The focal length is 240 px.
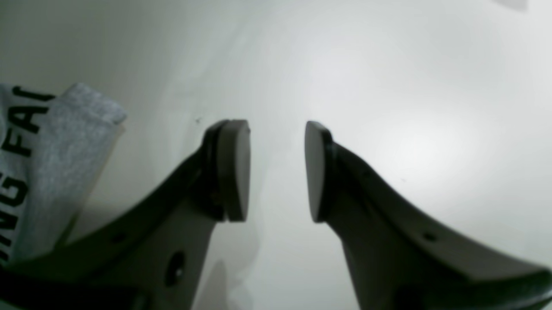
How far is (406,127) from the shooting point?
265 mm

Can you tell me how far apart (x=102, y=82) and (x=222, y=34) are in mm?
131

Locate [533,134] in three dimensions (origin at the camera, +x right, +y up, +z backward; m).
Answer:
(0.320, 0.027, -0.288)

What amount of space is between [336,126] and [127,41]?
236 millimetres

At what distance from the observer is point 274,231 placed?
0.741 feet

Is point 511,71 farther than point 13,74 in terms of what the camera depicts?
Yes

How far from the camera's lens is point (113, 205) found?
210 millimetres

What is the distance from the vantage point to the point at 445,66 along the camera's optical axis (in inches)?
11.51

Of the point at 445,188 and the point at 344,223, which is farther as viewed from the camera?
the point at 445,188

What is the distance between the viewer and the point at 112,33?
242 mm

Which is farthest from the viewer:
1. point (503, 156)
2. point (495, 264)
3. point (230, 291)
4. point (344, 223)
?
point (503, 156)

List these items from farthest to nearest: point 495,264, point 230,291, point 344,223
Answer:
point 230,291 > point 344,223 > point 495,264

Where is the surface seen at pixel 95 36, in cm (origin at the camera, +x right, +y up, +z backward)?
(-18.4, 12.1, -23.8)

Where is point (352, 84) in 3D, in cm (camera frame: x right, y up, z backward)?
(8.7, 8.1, -26.9)

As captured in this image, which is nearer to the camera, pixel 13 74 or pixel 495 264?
pixel 495 264

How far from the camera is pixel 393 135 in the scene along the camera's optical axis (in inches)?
10.27

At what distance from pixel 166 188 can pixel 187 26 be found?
244mm

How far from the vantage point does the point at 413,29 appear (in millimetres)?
298

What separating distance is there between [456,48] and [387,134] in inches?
6.47

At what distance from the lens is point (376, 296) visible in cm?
6.7

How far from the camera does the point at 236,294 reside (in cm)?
21.0

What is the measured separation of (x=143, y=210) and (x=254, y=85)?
20.9 centimetres

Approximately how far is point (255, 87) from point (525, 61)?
37.3 centimetres
